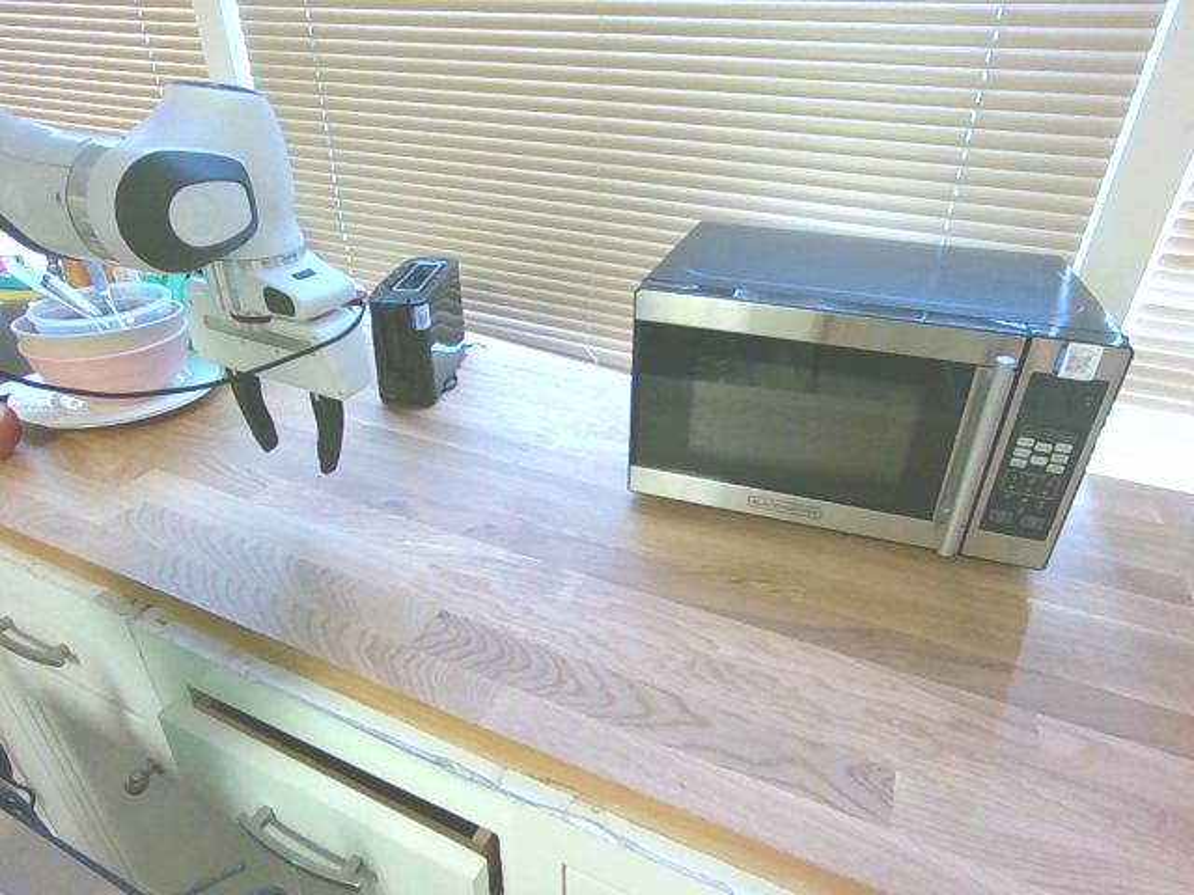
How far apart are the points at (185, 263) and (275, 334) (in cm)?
13.1
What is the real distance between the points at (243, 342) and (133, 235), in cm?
18.5
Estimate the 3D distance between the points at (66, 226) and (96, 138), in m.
0.066
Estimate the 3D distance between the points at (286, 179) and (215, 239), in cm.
9.7
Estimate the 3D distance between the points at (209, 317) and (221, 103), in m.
0.215
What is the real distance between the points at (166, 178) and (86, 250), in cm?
9.7
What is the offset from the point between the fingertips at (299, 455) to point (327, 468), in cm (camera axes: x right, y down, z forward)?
3.9, 1.3, -2.8
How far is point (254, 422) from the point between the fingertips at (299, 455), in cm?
5.5
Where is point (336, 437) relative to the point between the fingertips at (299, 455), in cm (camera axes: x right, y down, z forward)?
5.1, -1.9, -3.5
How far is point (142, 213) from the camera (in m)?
0.506
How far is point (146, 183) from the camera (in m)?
0.503
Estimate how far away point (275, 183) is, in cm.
60.3
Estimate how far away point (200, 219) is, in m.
0.534
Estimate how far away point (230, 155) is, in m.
0.558
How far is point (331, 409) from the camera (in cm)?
69.9
